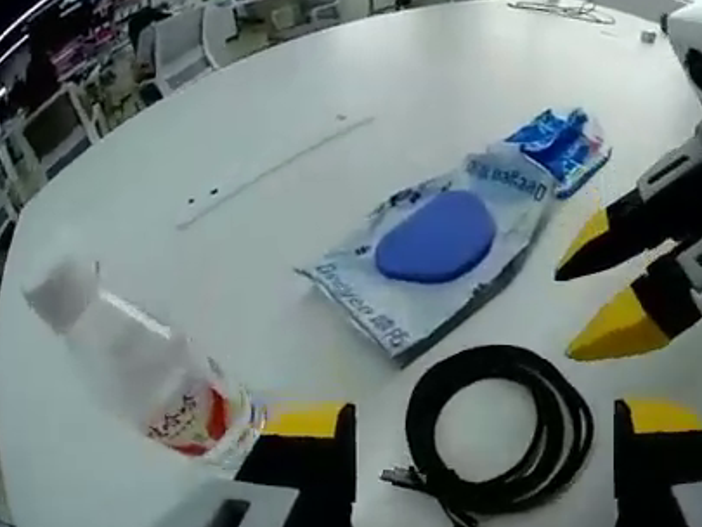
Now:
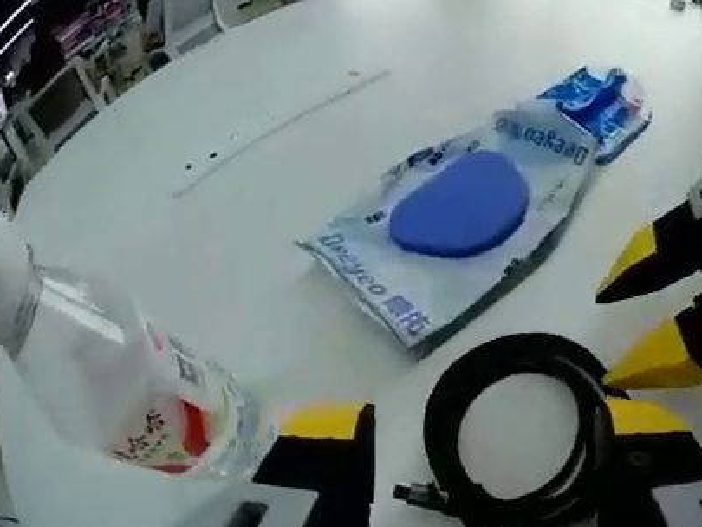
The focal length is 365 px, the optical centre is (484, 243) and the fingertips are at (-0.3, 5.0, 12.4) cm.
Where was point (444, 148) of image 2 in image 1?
[422, 188]
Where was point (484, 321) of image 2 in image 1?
[455, 336]
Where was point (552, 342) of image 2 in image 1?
[514, 352]
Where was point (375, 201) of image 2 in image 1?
[363, 236]
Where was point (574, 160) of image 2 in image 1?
[534, 196]
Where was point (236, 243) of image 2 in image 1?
[240, 271]
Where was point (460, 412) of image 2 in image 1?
[436, 411]
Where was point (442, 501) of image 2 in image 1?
[422, 483]
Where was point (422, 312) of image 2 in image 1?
[403, 328]
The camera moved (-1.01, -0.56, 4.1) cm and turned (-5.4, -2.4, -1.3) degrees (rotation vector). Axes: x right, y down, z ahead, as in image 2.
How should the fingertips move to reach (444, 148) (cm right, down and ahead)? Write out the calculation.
Same point in image 1: (422, 188)
Lens distortion: small
Without the rotation = (422, 188) rotated by (5.4, 2.4, 1.3) degrees = (438, 151)
Shift in x = 438 - 444 = -6 px, too small to triangulate
Depth by eye ≈ 29.5 cm
Right of the camera ≈ -3.3 cm
Down from the camera ≈ -7.9 cm
Offset = (right, down, depth) - fingertips = (-3.3, -7.9, 29.5) - (-0.3, 5.0, 12.4) = (-3.0, -12.9, 17.1) cm
Between the fingers? no
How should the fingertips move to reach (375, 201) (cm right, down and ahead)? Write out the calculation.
Same point in image 1: (363, 236)
Lens distortion: small
Without the rotation = (363, 236) rotated by (5.4, 2.4, 1.3) degrees = (380, 199)
Shift in x = 380 - 375 = 5 px, too small to triangulate
Depth by eye ≈ 25.1 cm
Right of the camera ≈ -7.8 cm
Down from the camera ≈ -3.0 cm
Offset = (right, down, depth) - fingertips = (-7.8, -3.0, 25.1) - (-0.3, 5.0, 12.4) = (-7.5, -8.0, 12.7) cm
Between the fingers? no
